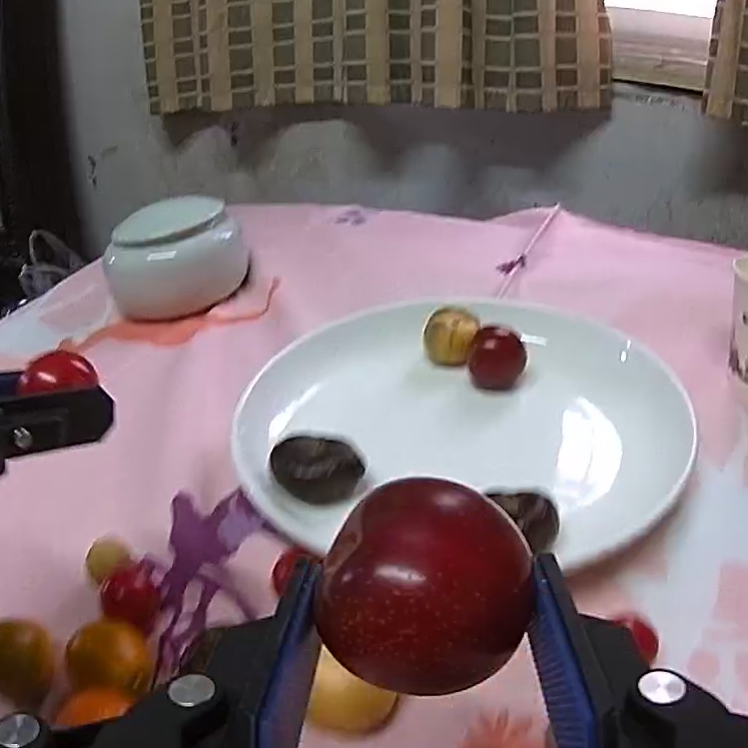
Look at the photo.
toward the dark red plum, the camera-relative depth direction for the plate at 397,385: closer
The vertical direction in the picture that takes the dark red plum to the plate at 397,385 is up.
